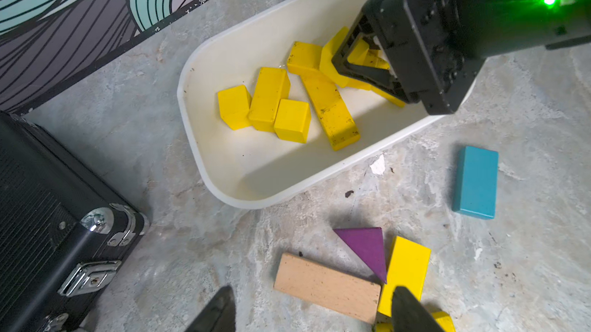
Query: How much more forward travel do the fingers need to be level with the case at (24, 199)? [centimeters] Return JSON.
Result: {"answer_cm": 11.2}
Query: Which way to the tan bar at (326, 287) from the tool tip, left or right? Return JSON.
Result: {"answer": "right"}
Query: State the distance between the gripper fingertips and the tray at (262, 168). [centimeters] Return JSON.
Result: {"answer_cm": 17.7}
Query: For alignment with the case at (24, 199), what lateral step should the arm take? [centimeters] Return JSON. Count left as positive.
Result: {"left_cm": 25.0}
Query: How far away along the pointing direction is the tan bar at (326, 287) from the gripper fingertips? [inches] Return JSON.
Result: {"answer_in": 3.1}
